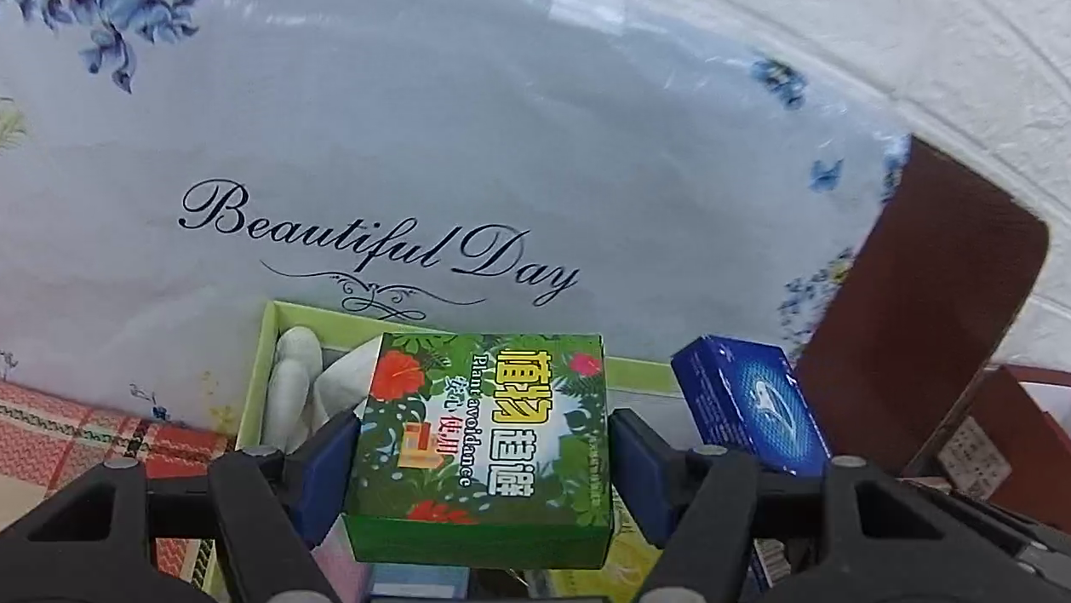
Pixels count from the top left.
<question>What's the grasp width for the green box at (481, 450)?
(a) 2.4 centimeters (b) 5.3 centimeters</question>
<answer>(b) 5.3 centimeters</answer>
